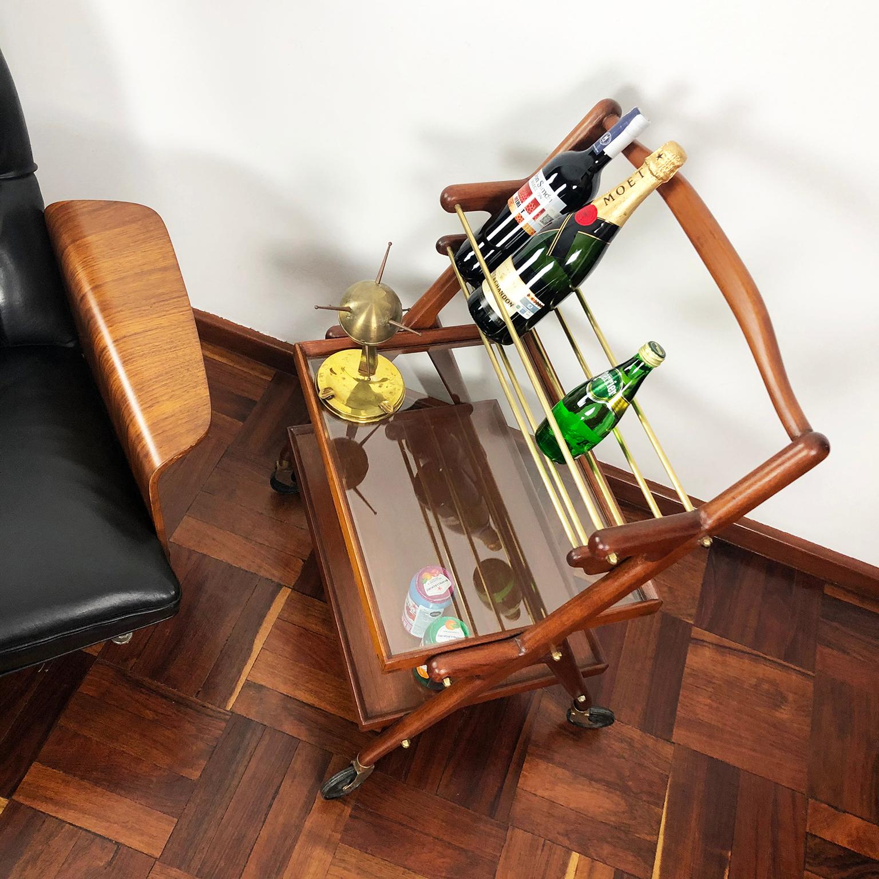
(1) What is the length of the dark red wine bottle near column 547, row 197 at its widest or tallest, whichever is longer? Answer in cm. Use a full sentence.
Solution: Measured end to end, the dark red wine bottle near column 547, row 197 is approximately 26 centimetres.
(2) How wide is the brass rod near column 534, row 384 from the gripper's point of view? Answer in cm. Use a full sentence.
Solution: The brass rod near column 534, row 384 measures 1 centimetre across.
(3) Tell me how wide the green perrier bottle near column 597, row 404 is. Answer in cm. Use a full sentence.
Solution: The width of the green perrier bottle near column 597, row 404 is 6 centimetres.
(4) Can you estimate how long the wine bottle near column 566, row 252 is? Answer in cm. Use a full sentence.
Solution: Physically, the wine bottle near column 566, row 252 is about 30 centimetres in length.
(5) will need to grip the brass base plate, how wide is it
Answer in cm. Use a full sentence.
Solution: Edge to edge, the brass base plate spans 11 centimetres.
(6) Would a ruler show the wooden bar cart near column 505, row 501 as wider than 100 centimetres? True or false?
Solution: false
